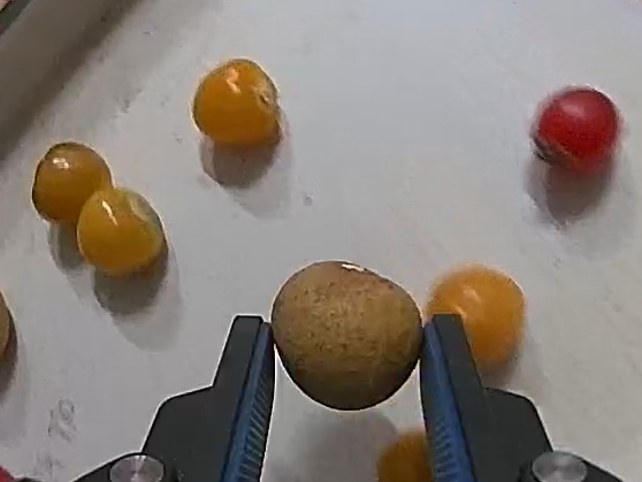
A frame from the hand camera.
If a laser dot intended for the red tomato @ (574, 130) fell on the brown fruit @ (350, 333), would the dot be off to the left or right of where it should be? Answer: left
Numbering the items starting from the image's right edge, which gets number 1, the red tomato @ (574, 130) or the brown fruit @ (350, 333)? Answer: the red tomato
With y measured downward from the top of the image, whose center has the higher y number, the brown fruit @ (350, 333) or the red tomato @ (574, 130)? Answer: the brown fruit
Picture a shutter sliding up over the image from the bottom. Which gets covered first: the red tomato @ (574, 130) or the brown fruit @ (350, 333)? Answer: the brown fruit
